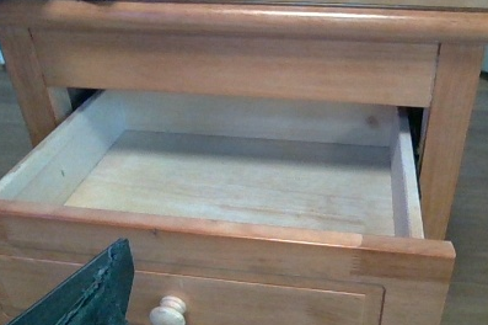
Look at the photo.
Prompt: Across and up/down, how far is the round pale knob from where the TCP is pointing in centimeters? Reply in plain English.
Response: 8.7 cm left and 19.7 cm down should do it.

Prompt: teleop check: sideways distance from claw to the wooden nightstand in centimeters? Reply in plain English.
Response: From here, 2.8 cm left.

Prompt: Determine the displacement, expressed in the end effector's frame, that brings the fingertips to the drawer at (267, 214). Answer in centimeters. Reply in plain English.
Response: Measured from the fingertips in the end effector's frame, the drawer at (267, 214) lies 2.5 cm left, 23.6 cm down and 30.7 cm forward.

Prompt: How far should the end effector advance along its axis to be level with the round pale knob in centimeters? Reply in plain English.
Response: 14.8 cm forward.

